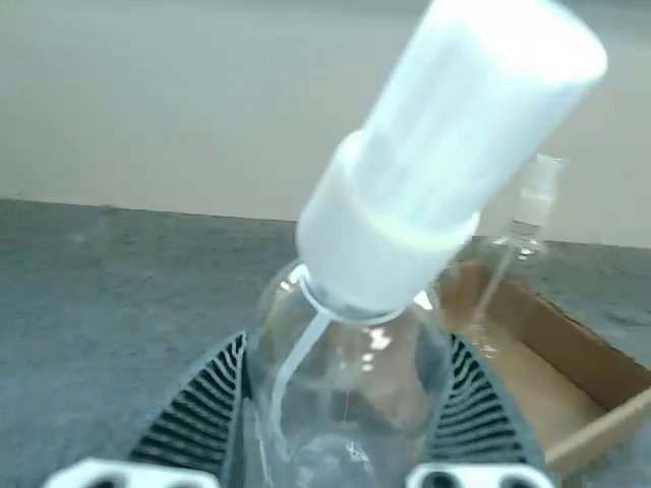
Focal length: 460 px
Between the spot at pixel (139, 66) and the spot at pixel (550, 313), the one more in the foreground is the spot at pixel (550, 313).
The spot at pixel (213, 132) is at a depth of 45 cm.
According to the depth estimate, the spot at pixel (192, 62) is 42 cm from the camera.
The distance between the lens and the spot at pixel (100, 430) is 26 cm.
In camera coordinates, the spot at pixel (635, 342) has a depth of 35 cm.
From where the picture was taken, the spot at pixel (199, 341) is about 33 cm away.
